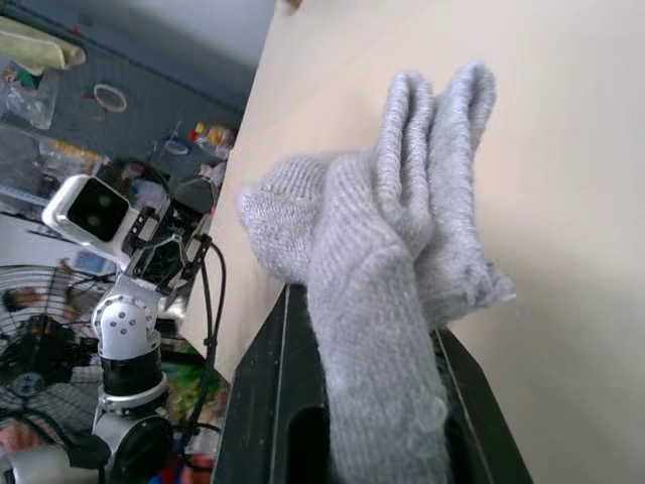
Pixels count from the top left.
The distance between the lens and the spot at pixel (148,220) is 12.4 in.
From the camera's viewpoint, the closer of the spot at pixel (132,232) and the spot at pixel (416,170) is the spot at pixel (416,170).
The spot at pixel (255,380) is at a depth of 2.5 in.
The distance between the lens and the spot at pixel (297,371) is 2.4 in.
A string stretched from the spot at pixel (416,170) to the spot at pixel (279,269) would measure 1.3 in.
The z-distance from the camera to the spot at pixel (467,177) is 2.7 in.
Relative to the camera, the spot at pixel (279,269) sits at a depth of 3.0 in.
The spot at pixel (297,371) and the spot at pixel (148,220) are 11.4 in apart.
